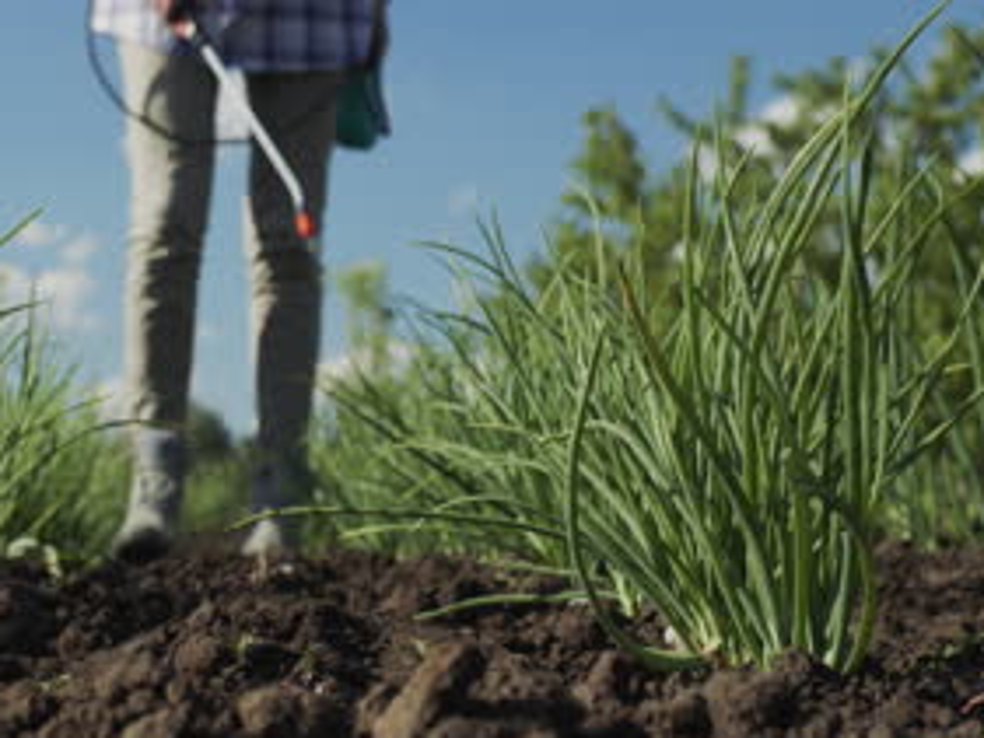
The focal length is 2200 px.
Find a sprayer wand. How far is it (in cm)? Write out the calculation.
Position in the image: (253, 124)
Edge pixels: (187, 19), (313, 239)
Size in the image = √((313 − 187)² + (239 − 19)²) = 254 px
Physical size ≈ 37.5 cm
Depth = focal length × physical size ÷ size in the image = 2200 × 37.5 ÷ 254 = 324.8 cm
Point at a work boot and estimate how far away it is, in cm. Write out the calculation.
Position in the image: (152, 498)
Edge pixels: (138, 561), (166, 431)
Size in the image = √((166 − 138)² + (561 − 431)²) = 133 px
Physical size ≈ 21.9 cm
Depth = focal length × physical size ÷ size in the image = 2200 × 21.9 ÷ 133 = 362.3 cm
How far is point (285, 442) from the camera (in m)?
3.689
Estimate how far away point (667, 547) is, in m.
2.300
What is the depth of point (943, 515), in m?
3.348
